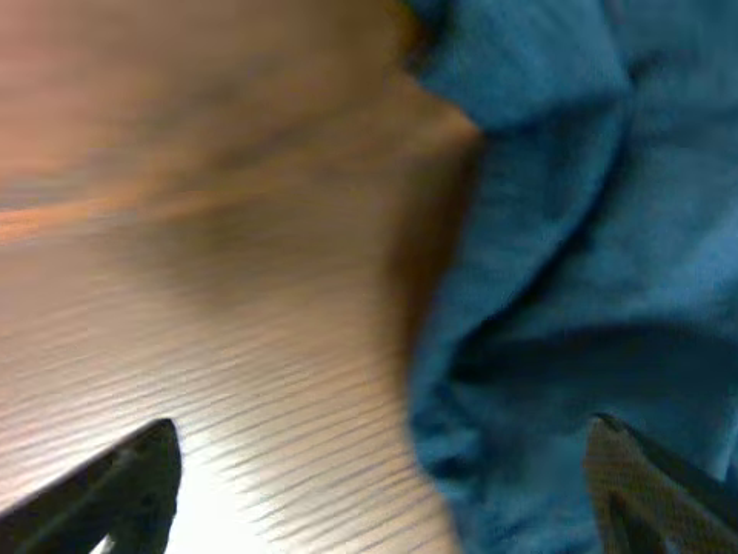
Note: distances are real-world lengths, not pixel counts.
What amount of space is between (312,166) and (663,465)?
0.468ft

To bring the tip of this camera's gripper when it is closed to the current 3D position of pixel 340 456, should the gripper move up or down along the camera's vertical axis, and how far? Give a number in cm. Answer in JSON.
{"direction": "down", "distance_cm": 3.1}

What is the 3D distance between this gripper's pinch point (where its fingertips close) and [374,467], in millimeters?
99

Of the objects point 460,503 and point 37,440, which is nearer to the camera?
point 37,440

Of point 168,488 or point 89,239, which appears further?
point 89,239

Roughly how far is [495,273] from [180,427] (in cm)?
11.8

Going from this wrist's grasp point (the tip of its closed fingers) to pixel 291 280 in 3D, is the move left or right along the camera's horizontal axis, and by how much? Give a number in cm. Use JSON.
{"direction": "left", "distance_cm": 2.9}

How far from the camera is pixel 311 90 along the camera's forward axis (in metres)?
0.180

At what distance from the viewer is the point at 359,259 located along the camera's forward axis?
18.5cm

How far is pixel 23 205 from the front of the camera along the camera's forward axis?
0.158 meters

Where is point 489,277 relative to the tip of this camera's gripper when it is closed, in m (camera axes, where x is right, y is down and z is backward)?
(0.039, -0.034, -0.072)

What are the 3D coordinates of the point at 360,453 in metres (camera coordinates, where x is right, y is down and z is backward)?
(-0.003, 0.065, -0.186)

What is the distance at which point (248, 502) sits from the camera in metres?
0.176

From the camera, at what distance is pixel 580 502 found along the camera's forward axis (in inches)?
6.05

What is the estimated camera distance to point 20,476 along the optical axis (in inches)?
6.23

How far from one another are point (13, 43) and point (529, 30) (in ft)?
0.546

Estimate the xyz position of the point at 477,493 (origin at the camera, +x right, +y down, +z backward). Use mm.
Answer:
(38, 76, -175)

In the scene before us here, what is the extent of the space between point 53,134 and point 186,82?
0.148 feet

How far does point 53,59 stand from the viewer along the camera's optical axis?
0.159 metres

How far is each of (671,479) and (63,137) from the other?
18.3cm

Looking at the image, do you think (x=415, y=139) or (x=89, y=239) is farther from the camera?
(x=415, y=139)

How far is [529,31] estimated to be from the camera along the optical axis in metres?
0.166

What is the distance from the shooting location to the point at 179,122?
0.555 ft

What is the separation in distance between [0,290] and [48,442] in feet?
0.165

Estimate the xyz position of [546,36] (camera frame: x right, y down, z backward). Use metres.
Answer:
(0.060, -0.082, -0.167)

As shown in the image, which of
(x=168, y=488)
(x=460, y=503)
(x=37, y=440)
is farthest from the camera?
(x=460, y=503)

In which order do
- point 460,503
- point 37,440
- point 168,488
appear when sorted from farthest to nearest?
point 460,503 → point 37,440 → point 168,488
